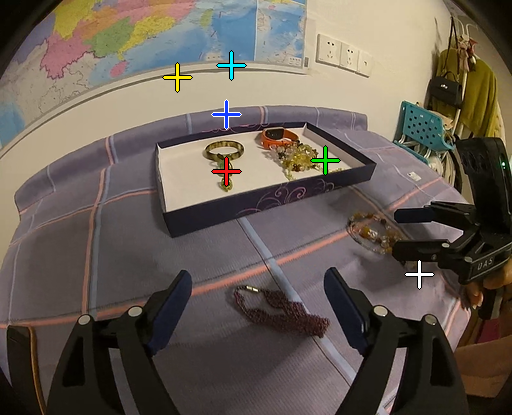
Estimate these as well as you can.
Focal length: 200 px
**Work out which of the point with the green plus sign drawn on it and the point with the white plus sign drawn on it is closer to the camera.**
The point with the white plus sign drawn on it, I think.

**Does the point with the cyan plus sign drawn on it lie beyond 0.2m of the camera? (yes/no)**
yes

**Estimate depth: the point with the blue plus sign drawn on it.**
Depth: 0.369m.

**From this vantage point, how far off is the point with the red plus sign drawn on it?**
About 0.245m.

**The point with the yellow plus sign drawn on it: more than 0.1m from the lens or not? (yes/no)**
yes

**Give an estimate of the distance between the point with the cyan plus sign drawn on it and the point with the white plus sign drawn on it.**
It comes to 0.472m.

